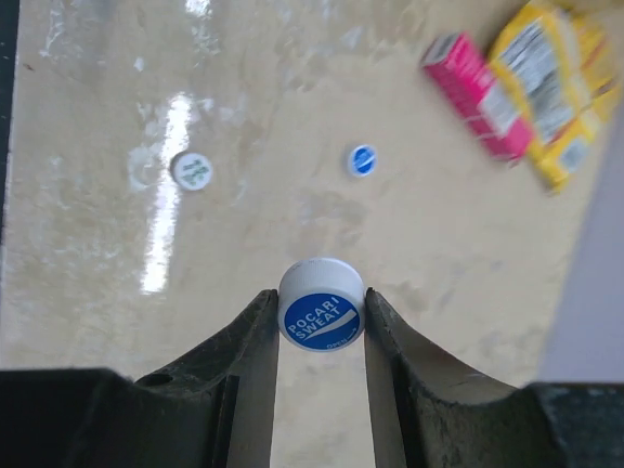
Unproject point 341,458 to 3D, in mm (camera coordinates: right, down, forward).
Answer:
(36, 269, 498)

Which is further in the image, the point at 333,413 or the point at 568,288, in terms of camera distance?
the point at 568,288

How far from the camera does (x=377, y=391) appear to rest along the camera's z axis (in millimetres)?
108

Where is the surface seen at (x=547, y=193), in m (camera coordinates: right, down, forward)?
(0.321, -0.055, 0.568)

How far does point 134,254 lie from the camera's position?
1.106 feet

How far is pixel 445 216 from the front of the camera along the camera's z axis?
487mm

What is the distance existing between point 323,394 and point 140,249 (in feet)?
0.826

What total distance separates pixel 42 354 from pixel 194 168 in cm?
18.1

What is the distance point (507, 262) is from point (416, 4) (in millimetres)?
341

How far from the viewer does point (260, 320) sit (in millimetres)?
113

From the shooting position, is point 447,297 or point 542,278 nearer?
point 447,297

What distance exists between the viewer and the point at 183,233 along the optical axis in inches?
13.85

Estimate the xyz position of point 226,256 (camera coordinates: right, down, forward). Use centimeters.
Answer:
(-7.4, 1.9, 37.3)

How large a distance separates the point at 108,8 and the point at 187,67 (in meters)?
0.061

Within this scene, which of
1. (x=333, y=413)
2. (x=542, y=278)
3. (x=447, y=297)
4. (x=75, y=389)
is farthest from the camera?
(x=542, y=278)

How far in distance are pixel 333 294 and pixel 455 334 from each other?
0.462m

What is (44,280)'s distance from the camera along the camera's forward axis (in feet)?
1.023

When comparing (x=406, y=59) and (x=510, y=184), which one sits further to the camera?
(x=510, y=184)

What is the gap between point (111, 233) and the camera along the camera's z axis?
1.069ft

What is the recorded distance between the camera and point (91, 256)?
32.3 centimetres

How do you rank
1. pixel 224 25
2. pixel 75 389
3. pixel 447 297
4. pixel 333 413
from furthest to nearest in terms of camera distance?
pixel 447 297, pixel 333 413, pixel 224 25, pixel 75 389

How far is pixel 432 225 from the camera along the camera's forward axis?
1.579 feet

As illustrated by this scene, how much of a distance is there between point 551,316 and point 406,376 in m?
0.682
